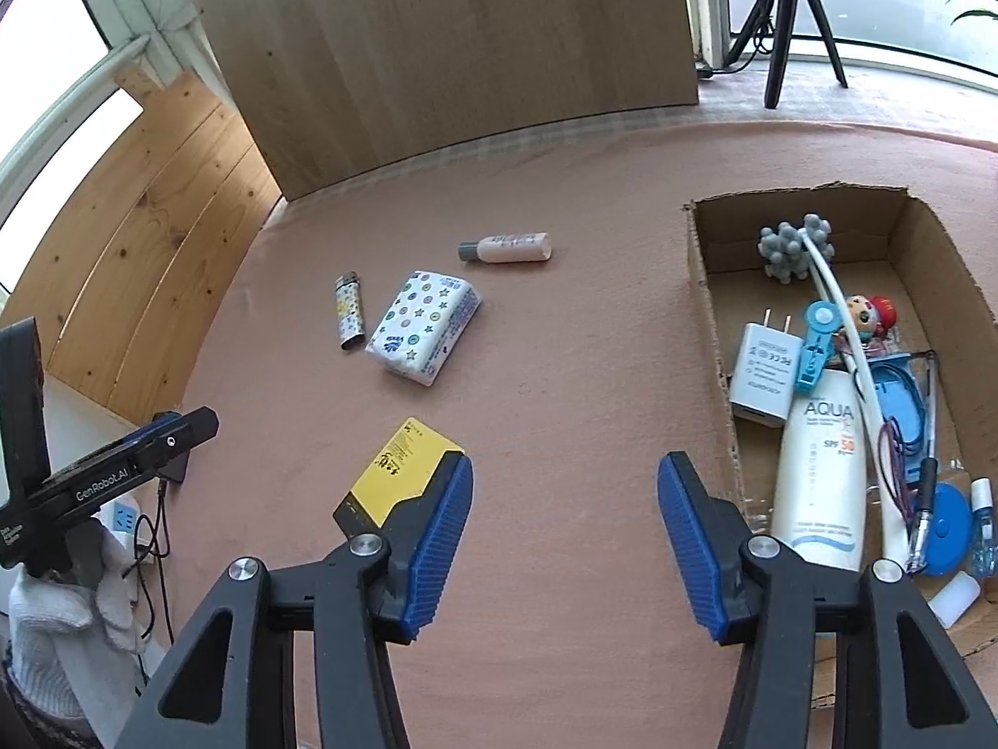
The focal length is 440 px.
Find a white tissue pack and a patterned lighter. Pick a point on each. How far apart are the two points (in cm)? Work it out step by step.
White tissue pack: pixel (425, 327), depth ≈ 27.8 cm
Patterned lighter: pixel (349, 311), depth ≈ 33.2 cm
Offset across the image ≈ 8.9 cm
Depth offset = 33.2 − 27.8 = 5.4 cm
Distance = √(offset across the image² + depth offset²) = √(8.9² + 5.4²) = 10.4 cm
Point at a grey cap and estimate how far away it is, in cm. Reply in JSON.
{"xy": [469, 250], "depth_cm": 32.8}
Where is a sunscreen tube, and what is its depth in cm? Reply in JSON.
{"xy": [822, 467], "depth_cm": 17.2}
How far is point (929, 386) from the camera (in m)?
0.19
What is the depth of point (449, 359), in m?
0.30
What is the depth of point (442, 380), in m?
0.29
